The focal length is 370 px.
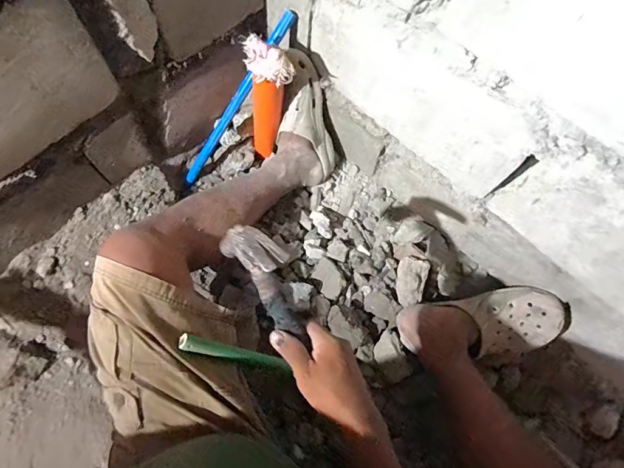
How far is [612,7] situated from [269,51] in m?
0.42

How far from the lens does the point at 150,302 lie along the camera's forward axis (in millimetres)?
501

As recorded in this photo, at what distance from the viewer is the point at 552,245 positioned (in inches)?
23.93

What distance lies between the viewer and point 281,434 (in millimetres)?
688

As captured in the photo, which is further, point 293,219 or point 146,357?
point 293,219

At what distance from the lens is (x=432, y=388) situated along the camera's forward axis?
27.68 inches

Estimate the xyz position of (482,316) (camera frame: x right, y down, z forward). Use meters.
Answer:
(0.294, 0.143, 0.678)

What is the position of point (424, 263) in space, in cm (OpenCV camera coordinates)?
(22.1, 5.9, 76.7)

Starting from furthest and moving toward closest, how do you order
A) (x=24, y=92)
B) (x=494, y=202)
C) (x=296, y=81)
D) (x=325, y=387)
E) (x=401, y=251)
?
1. (x=401, y=251)
2. (x=296, y=81)
3. (x=494, y=202)
4. (x=24, y=92)
5. (x=325, y=387)

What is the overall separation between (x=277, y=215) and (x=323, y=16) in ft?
1.27

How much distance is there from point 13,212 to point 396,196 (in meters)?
0.72

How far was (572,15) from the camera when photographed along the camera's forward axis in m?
0.37

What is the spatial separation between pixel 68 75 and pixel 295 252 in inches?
19.11

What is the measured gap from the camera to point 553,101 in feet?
1.49

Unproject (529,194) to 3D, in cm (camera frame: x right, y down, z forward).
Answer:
(30.8, -5.6, 56.1)

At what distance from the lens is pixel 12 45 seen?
42.2 cm

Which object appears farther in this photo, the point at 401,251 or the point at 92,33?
the point at 401,251

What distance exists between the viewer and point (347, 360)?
1.382ft

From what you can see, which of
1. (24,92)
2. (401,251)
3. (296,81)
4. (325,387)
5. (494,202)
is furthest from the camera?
(401,251)

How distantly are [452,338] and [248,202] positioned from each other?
44.4 centimetres

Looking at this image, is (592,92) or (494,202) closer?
(592,92)

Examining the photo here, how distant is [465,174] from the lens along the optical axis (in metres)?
0.63

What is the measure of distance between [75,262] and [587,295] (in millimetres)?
892
